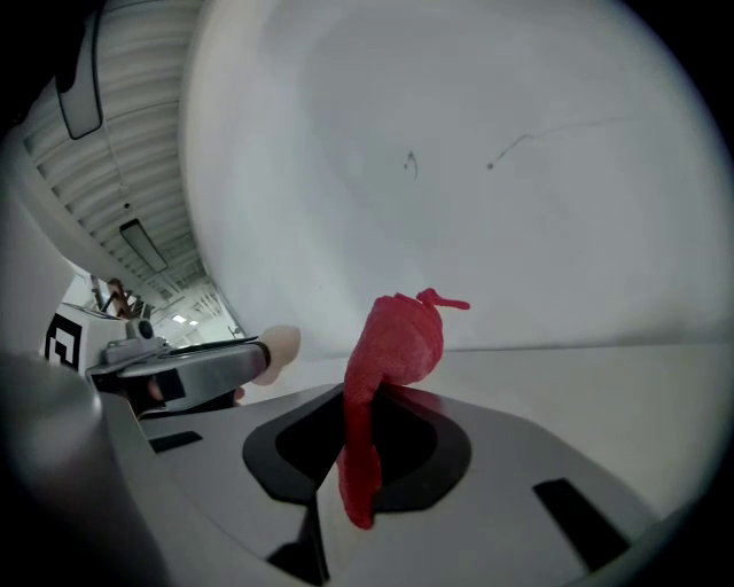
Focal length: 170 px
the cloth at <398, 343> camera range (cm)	10.3
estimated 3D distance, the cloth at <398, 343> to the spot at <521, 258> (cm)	11.9
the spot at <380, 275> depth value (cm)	21.2
